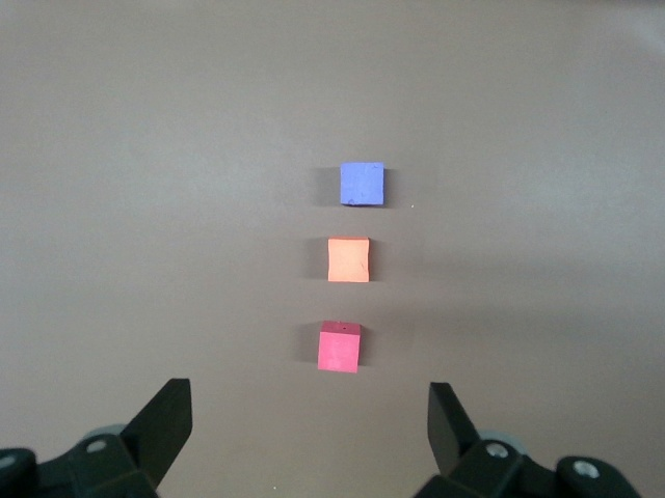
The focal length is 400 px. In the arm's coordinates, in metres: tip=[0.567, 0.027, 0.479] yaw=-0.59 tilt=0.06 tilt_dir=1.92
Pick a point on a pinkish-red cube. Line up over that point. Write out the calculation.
Pinkish-red cube: pixel (340, 336)
Where the gripper would land: (342, 280)
Gap right in the picture ≈ -0.005 m
Gap up in the picture ≈ -0.086 m
Picture right, in the arm's axes = (cos(yaw), sin(yaw)) = (cos(-0.59), sin(-0.59)) = (0.831, -0.556)
Picture up, in the arm's axes = (-sin(yaw), cos(yaw)) = (0.556, 0.831)
Move = gap right × picture right + gap up × picture up = -0.005 × (0.831, -0.556) + (-0.086) × (0.556, 0.831) = (-0.052, -0.069) m
New position = tip + move = (0.567, 0.027) + (-0.052, -0.069) = (0.515, -0.042) m
Length of the move = √((-0.052)² + (-0.069)²) = 0.086 m
Lined up to begin with (within 0.02 m)? 0.086 ≥ 0.02, so no
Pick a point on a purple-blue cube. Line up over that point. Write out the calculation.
Purple-blue cube: pixel (361, 189)
Where the gripper would land: (342, 280)
Gap right in the picture ≈ 0.029 m
Gap up in the picture ≈ 0.130 m
Picture right, in the arm's axes = (cos(yaw), sin(yaw)) = (cos(-0.59), sin(-0.59)) = (0.831, -0.556)
Picture up, in the arm's axes = (-sin(yaw), cos(yaw)) = (0.556, 0.831)
Move = gap right × picture right + gap up × picture up = 0.029 × (0.831, -0.556) + 0.130 × (0.556, 0.831) = (0.096, 0.092) m
New position = tip + move = (0.567, 0.027) + (0.096, 0.092) = (0.663, 0.119) m
Length of the move = √(0.096² + 0.092²) = 0.133 m
Lined up to begin with (within 0.02 m)? 0.133 ≥ 0.02, so no
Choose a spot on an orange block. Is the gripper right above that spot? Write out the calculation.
Orange block: pixel (347, 251)
Where the gripper would land: (342, 280)
Gap right in the picture ≈ 0.008 m
Gap up in the picture ≈ 0.042 m
Picture right, in the arm's axes = (cos(yaw), sin(yaw)) = (cos(-0.59), sin(-0.59)) = (0.831, -0.556)
Picture up, in the arm's axes = (-sin(yaw), cos(yaw)) = (0.556, 0.831)
Move = gap right × picture right + gap up × picture up = 0.008 × (0.831, -0.556) + 0.042 × (0.556, 0.831) = (0.030, 0.030) m
New position = tip + move = (0.567, 0.027) + (0.030, 0.030) = (0.597, 0.057) m
Length of the move = √(0.030² + 0.030²) = 0.042 m
Lined up (within 0.02 m)? 0.042 ≥ 0.02, so no
